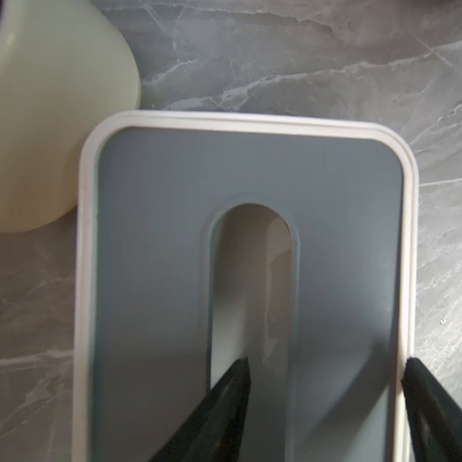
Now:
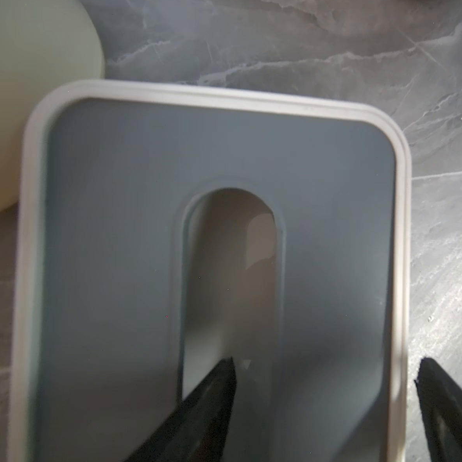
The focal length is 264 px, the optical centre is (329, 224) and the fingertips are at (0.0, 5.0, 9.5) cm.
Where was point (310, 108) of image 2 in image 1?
[322, 129]
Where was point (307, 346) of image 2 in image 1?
[319, 346]
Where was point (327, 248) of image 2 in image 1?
[338, 258]
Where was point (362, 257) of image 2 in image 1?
[372, 266]
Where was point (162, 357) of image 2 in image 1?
[193, 342]
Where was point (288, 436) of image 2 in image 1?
[302, 427]
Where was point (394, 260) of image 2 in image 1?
[400, 271]
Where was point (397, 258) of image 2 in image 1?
[404, 268]
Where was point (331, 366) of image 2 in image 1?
[341, 365]
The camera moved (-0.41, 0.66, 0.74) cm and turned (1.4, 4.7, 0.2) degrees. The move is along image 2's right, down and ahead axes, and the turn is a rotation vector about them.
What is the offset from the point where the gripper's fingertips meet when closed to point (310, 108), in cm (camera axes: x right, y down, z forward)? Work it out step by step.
In image 1: (322, 129)
Lens distortion: small
With the camera's turn undone = (322, 129) rotated by (-1.4, -4.7, -0.2) degrees = (300, 136)
Shift in y = 136 - 108 = 28 px
Pixels from centre = 136 - 224 = -88 px
Depth = (focal length * move down - pixels from centre * move ahead) / shift = (264 * 0.66 - (-88) * 0.74) / 28 = (174.24 - (-65.12)) / 28 = 239.36 / 28 = 8.5 cm
Right of the camera ≈ -0.6 cm
Down from the camera ≈ -3.5 cm
Offset = (right, down, depth) - fingertips = (-0.6, -3.5, 8.5) - (0.0, 5.0, 9.5) = (-0.6, -8.5, -1.0) cm
Between the fingers? no
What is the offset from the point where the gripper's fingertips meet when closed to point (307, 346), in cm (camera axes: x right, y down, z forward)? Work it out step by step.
In image 1: (319, 346)
Lens distortion: small
With the camera's turn undone = (319, 346) rotated by (-1.4, -4.7, -0.2) degrees = (297, 355)
Shift in x = 297 - 307 = -10 px
Pixels from centre = 297 - 329 = -32 px
Depth = (focal length * move right - pixels from centre * move ahead) / shift = (264 * (-0.41) - (-32) * 0.74) / (-10) = (-108.24 - (-23.68)) / (-10) = -84.56 / (-10) = 8.5 cm
Right of the camera ≈ -0.7 cm
Down from the camera ≈ 3.7 cm
Offset = (right, down, depth) - fingertips = (-0.7, 3.7, 8.5) - (0.0, 5.0, 9.5) = (-0.7, -1.3, -1.0) cm
Between the fingers? maybe
